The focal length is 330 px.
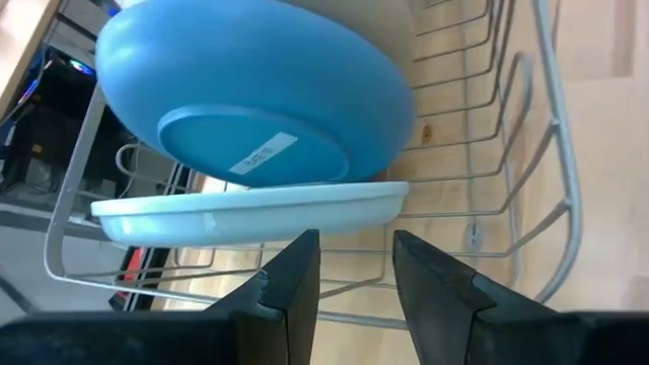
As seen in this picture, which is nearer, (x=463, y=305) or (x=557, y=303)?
(x=463, y=305)

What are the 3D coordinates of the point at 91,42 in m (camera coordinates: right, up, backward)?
(-1.753, 1.068, -2.413)

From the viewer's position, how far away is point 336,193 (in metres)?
0.134

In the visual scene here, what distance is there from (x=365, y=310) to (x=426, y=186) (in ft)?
0.353

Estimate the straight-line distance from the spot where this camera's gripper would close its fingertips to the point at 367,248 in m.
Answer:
0.161

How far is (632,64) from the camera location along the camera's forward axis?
0.215 metres

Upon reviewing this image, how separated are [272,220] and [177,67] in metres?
0.081

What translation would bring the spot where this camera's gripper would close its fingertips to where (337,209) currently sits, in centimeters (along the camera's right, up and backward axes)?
(-0.6, 0.9, -3.0)

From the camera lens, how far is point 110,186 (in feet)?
6.501

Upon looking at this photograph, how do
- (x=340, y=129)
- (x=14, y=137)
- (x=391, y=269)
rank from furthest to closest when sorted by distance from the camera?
1. (x=14, y=137)
2. (x=391, y=269)
3. (x=340, y=129)

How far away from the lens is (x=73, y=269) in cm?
206.8

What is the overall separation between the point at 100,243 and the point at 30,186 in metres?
0.488

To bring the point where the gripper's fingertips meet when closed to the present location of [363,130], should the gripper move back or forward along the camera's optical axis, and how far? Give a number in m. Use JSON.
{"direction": "forward", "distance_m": 0.062}

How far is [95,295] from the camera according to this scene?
1.862m

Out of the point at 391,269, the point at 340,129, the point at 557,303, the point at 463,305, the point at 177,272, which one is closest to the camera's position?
the point at 463,305

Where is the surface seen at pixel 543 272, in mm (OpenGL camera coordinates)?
(136, -55, -205)

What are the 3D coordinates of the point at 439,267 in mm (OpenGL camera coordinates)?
(26, -19, -77)

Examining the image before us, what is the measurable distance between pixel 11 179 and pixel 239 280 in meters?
2.009

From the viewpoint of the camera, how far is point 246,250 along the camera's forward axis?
1.071 feet

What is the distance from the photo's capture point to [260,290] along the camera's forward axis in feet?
0.213

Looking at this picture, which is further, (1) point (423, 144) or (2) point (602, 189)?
(1) point (423, 144)

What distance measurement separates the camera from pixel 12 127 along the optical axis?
5.412 ft

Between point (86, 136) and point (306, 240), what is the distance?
0.254m

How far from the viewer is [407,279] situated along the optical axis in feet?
0.298

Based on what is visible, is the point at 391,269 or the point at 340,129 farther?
the point at 391,269

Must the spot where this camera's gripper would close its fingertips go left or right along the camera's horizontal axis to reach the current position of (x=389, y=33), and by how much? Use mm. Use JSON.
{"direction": "right", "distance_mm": 22}

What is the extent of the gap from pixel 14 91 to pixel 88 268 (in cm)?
112.2
